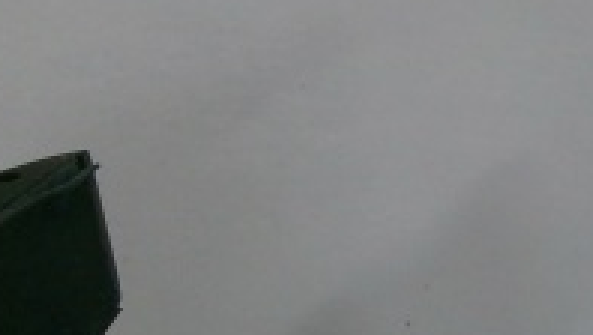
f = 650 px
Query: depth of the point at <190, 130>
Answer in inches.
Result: 6.9 in
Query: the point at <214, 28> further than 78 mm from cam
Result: yes
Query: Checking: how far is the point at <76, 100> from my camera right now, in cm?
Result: 18.1 cm
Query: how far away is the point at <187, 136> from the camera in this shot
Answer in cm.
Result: 17.5 cm
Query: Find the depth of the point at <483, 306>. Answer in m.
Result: 0.149 m
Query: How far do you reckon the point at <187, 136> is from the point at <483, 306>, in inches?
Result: 3.4 in
